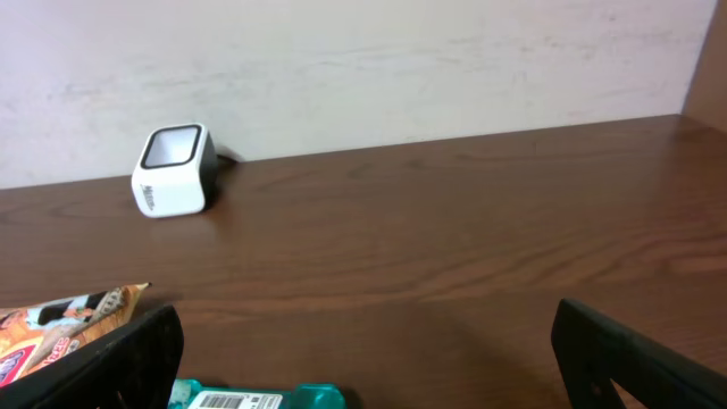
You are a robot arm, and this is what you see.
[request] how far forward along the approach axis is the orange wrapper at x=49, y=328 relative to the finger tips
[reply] The orange wrapper at x=49, y=328: 12.4 centimetres.
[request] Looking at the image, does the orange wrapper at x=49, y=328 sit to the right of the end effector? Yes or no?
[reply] no
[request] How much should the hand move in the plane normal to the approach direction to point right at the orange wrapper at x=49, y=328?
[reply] It's 22.0 centimetres to the left and 11.7 centimetres down in the gripper's frame.
